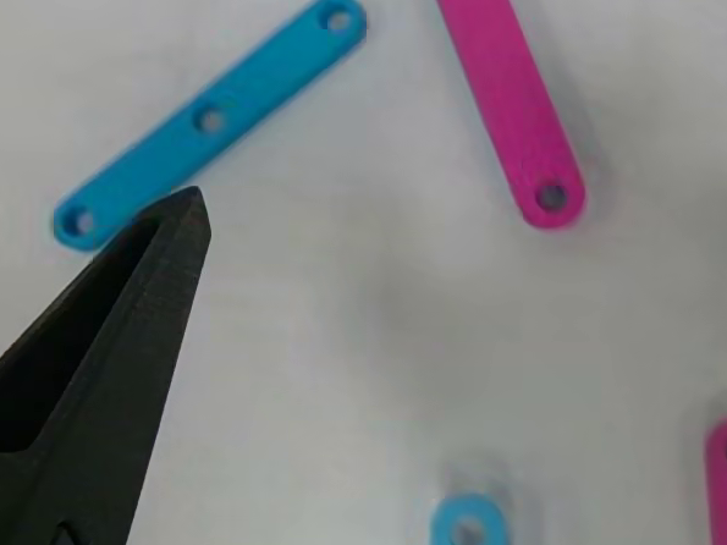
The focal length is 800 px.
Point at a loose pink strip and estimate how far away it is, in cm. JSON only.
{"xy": [489, 40], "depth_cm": 23.7}
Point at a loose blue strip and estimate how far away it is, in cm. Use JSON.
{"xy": [208, 120], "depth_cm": 25.0}
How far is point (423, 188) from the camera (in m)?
0.241
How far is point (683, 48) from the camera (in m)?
0.244
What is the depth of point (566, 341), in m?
0.227
